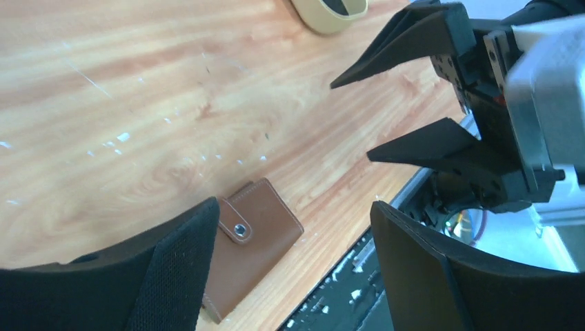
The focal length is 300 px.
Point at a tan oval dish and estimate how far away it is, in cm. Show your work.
Location: (328, 22)
Edges: (301, 17), (361, 17)
Size in the image = 361 - 301 = 60 px
Real size ≈ 8.2 cm
Depth = focal length × real size / size in the image = 300 × 8.2 / 60 = 41.0 cm
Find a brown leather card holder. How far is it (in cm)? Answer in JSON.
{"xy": [261, 227], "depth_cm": 25.6}
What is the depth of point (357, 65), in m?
0.23
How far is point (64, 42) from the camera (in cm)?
23.2
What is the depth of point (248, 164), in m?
0.29
